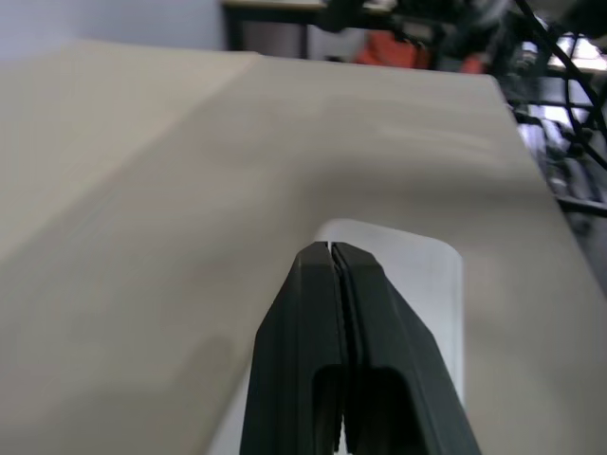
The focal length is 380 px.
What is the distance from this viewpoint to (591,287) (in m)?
0.23

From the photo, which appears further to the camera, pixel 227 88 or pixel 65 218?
pixel 227 88

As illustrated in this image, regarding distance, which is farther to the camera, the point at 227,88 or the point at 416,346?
the point at 227,88

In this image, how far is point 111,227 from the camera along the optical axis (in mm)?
257

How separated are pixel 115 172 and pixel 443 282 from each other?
0.27 metres

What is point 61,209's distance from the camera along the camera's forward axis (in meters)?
0.27

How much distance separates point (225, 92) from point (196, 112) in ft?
0.23

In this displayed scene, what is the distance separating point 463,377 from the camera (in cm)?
17.6

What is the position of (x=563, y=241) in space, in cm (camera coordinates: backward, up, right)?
(-27.0, -0.9, 19.1)

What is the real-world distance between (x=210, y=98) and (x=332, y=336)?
0.45 m

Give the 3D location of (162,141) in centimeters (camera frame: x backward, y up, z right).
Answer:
(-36.2, 8.5, -13.7)

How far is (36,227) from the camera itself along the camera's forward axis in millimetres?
255

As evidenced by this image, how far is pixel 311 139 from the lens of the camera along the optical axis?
37.7 cm

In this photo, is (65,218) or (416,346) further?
(65,218)

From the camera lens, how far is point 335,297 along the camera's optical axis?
0.230 feet

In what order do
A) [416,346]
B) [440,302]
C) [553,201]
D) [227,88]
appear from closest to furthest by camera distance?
[416,346]
[440,302]
[553,201]
[227,88]

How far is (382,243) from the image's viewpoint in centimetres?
24.1

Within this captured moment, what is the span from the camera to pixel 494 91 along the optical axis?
56.2 cm

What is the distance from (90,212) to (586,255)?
35.8 cm

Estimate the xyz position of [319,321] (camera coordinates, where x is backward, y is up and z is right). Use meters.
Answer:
(-0.064, -0.016, 0.003)

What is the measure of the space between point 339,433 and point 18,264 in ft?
0.80

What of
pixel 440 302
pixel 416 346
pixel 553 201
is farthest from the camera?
pixel 553 201

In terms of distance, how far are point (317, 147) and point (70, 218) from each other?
0.22m
